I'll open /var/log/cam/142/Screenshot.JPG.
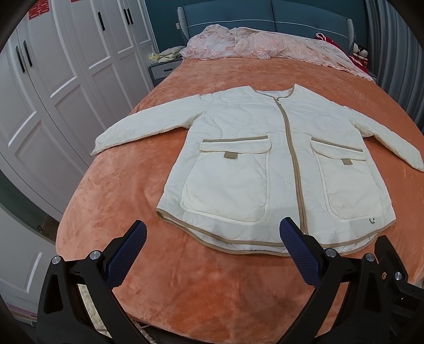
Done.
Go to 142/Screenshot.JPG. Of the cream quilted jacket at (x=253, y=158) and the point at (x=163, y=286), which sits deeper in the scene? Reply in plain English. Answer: The cream quilted jacket at (x=253, y=158) sits farther back.
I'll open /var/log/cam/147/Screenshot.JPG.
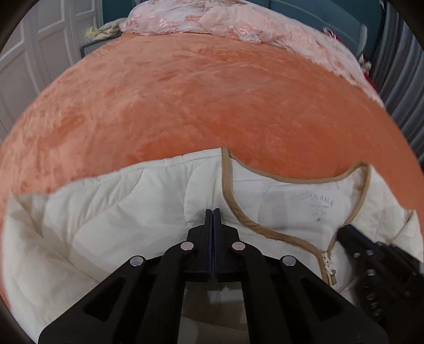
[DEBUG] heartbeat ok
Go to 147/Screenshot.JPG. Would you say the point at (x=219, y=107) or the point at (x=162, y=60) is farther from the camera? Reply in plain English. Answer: It would be the point at (x=162, y=60).
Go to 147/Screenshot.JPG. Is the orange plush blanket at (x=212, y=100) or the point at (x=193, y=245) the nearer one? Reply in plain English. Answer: The point at (x=193, y=245) is in front.
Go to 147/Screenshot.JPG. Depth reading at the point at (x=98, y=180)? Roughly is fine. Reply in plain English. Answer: Depth: 120 mm.
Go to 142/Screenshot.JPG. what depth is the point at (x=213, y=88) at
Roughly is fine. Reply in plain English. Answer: I'd estimate 653 mm.
